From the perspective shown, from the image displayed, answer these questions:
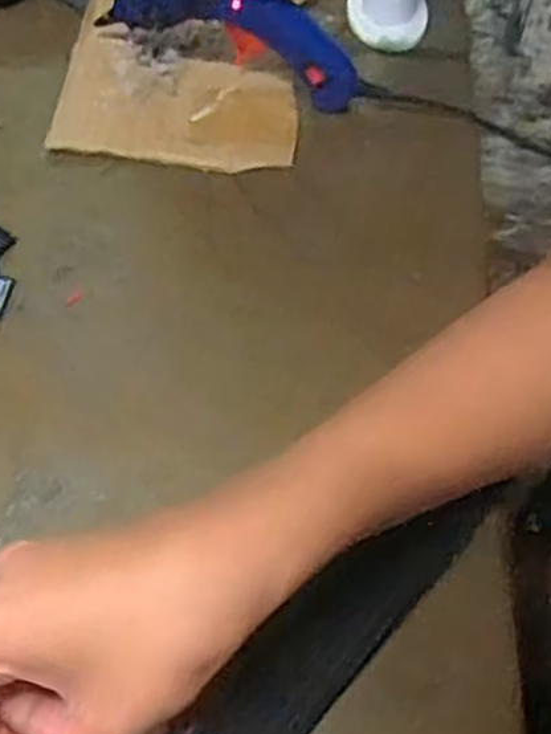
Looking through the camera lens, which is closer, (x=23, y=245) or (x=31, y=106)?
(x=23, y=245)

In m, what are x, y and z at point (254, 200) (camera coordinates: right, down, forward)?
(-0.011, -0.084, 0.456)

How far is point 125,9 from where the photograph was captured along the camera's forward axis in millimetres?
483

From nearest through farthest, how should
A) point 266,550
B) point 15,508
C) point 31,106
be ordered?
point 266,550 → point 15,508 → point 31,106

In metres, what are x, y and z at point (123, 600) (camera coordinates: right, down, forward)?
(-0.045, 0.069, 0.263)

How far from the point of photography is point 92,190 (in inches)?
17.96

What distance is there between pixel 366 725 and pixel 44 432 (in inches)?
6.79

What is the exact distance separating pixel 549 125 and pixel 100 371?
36.4 centimetres

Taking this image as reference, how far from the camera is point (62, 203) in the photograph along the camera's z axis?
45.2 centimetres

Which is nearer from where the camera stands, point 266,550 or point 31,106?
point 266,550

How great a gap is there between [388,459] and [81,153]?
0.872ft

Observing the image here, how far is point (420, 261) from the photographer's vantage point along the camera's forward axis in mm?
440

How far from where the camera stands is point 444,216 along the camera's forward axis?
0.452 metres

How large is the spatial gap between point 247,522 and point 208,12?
0.303 meters

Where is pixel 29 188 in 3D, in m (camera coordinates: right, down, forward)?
(-0.125, -0.091, 0.454)

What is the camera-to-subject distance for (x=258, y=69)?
0.506 metres

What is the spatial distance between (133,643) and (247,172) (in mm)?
275

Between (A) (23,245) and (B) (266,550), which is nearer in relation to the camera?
(B) (266,550)

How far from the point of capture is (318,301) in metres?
0.431

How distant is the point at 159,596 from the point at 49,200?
25.6 cm

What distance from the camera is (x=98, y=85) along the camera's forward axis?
489 millimetres

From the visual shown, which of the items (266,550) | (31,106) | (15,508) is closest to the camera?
(266,550)

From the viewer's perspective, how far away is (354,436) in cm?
29.0
